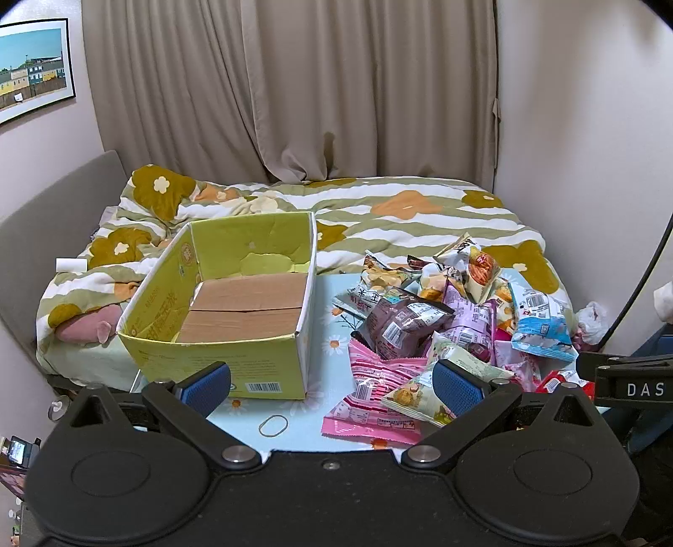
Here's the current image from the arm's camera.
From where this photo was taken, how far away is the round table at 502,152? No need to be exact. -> not in this picture
